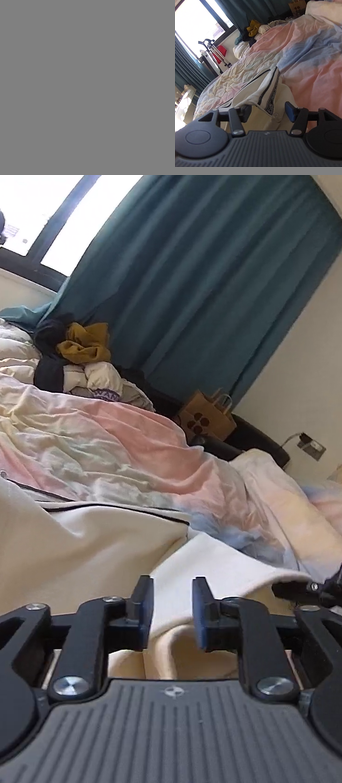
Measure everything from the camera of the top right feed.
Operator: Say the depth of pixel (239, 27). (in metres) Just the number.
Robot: 1.391
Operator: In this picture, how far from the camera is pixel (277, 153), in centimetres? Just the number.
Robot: 4.2
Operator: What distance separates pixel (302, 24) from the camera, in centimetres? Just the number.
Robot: 51.5
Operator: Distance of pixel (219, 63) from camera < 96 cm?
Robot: no
